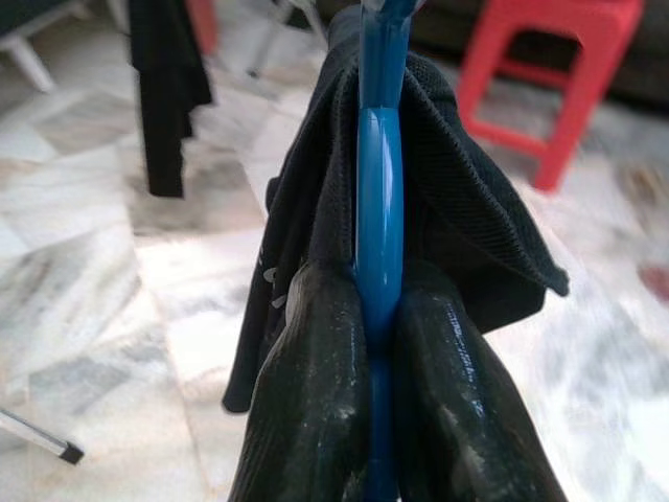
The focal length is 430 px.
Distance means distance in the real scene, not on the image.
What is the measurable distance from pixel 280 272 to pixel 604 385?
90.0 centimetres

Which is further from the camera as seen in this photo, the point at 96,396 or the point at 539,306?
the point at 96,396

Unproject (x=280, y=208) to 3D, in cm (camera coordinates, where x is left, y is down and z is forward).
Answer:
(1.9, -1.3, 13.1)

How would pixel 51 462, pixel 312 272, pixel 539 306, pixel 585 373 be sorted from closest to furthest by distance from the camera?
pixel 312 272 → pixel 539 306 → pixel 51 462 → pixel 585 373

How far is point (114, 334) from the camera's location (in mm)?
846

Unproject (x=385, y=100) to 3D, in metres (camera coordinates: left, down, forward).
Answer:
(-0.009, -0.029, 0.083)

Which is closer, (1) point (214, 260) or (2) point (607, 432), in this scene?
(2) point (607, 432)

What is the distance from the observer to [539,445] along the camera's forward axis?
0.186 ft

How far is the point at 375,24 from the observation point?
0.242 ft

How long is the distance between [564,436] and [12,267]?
3.914 ft

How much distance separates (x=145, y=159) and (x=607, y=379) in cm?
102.5

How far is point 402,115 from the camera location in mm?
95

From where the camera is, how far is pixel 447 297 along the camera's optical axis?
7.2 cm

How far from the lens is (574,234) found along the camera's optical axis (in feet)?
3.37

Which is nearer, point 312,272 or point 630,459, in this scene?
point 312,272

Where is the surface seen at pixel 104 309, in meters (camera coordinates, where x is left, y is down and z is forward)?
(0.496, 0.123, 0.876)

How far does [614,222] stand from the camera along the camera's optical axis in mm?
1052

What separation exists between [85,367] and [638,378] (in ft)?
3.55

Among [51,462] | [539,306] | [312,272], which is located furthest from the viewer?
[51,462]

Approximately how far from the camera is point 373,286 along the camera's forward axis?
77 millimetres

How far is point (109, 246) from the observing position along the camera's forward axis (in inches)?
37.95

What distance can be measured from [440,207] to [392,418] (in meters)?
0.05

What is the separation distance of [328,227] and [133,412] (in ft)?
2.71
